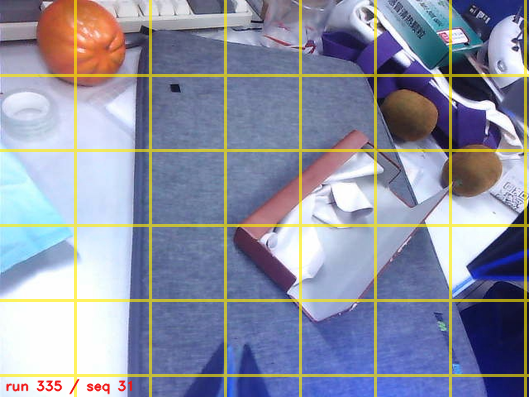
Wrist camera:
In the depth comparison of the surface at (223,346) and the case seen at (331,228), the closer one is the surface at (223,346).
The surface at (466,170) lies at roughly 44 cm from the camera.
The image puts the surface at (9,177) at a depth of 26 cm.
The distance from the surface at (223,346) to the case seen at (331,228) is 14 cm.
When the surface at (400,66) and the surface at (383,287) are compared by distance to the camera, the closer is the surface at (383,287).
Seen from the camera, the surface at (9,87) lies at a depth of 36 cm.
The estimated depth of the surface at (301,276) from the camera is 30 cm.
